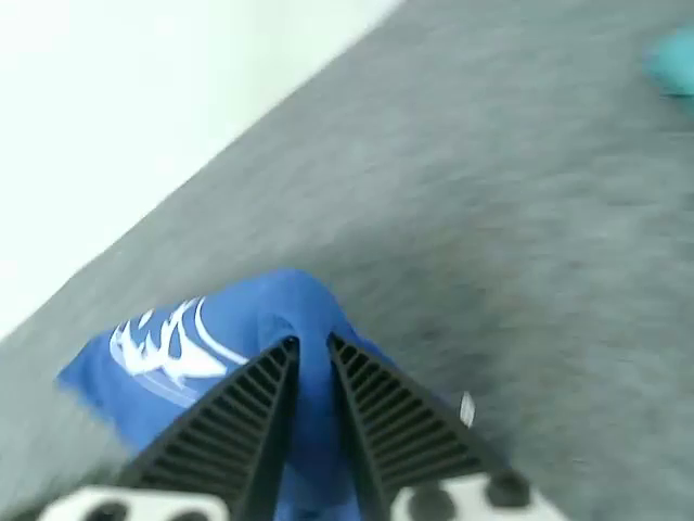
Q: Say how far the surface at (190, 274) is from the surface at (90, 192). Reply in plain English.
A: The real-world distance between the surface at (190, 274) and the surface at (90, 192) is approximately 12.4 cm.
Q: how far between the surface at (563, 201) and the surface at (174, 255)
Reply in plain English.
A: Straight-line distance, the surface at (563, 201) to the surface at (174, 255): 33.3 cm.
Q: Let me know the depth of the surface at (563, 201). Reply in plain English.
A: The surface at (563, 201) appears at a camera distance of 35.5 cm.
